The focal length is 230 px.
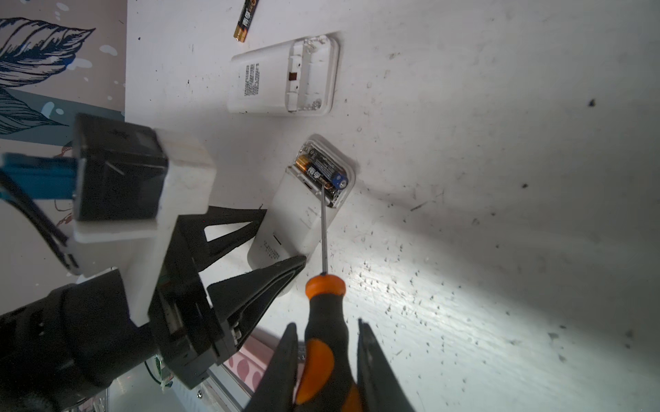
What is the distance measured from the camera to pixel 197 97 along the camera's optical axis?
0.30m

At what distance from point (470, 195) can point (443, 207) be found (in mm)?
15

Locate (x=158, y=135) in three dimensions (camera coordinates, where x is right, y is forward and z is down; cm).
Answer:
(-7.7, 10.4, -2.8)

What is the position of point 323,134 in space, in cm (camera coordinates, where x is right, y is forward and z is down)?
(-0.4, 18.7, -5.1)

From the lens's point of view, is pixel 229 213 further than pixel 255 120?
No

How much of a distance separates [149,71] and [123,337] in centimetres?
43.7

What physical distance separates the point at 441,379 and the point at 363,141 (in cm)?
15.2

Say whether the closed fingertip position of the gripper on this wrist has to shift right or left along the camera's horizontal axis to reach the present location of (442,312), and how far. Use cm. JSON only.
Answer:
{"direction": "right", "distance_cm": 7.0}

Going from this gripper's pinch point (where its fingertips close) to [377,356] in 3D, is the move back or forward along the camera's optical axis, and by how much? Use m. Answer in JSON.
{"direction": "back", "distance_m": 0.029}

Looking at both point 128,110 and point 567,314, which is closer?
point 567,314

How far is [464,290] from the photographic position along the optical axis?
5.26 inches

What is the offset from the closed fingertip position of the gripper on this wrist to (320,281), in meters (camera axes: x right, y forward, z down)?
(-0.003, 0.010, -0.017)

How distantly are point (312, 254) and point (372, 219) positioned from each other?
0.205 ft

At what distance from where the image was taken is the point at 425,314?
146mm

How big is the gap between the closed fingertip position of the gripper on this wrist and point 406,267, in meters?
0.08

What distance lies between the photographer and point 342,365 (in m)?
0.07

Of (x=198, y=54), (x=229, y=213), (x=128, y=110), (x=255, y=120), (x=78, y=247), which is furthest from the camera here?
(x=128, y=110)

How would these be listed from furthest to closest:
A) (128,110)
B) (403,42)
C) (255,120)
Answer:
1. (128,110)
2. (255,120)
3. (403,42)

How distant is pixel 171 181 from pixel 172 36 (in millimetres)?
369

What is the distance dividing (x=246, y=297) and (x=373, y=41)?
0.18 metres

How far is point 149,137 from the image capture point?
3.91 inches

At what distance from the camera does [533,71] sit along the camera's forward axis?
11.4 centimetres

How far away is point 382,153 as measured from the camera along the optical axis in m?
0.16

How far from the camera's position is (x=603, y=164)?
10.2cm

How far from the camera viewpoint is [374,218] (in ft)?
0.54

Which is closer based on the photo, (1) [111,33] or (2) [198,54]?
(2) [198,54]

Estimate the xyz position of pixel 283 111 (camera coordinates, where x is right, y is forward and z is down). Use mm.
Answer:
(-38, 195, -72)
